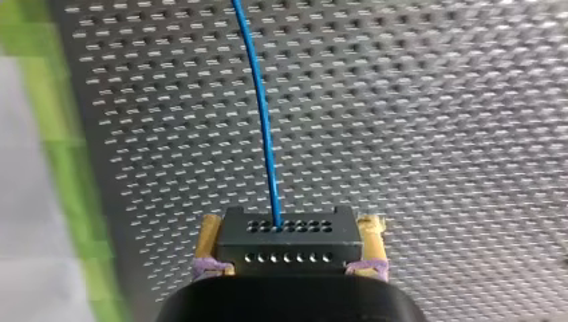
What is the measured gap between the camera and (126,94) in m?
0.370

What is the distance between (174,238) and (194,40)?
0.221 m

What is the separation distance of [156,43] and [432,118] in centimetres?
26.3

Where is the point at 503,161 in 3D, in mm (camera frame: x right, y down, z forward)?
(225, -11, 419)

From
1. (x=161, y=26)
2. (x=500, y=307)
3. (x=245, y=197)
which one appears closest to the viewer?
(x=161, y=26)

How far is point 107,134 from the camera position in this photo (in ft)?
1.278

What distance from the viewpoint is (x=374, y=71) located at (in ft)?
1.206

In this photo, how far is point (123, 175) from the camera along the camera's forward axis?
41.4cm

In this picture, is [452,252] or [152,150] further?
[452,252]

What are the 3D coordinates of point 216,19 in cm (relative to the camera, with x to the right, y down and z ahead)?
(-5.8, -12.9, 34.1)

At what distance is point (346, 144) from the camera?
1.315 ft

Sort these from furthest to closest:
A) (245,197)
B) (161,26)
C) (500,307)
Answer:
(500,307)
(245,197)
(161,26)

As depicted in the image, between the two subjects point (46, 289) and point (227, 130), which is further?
point (46, 289)

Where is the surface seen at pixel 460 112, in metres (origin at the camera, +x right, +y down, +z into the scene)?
(0.168, -0.058, 0.389)

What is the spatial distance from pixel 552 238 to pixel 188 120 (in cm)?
44.1

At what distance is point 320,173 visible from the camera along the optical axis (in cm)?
41.8

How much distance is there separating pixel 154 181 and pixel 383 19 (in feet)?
0.888

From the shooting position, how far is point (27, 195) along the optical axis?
16.39 inches

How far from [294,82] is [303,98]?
19 mm

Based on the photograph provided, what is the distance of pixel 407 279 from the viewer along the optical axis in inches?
19.77

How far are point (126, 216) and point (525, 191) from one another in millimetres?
435

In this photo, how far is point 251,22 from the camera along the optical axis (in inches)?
13.50

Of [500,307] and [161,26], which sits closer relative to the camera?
[161,26]
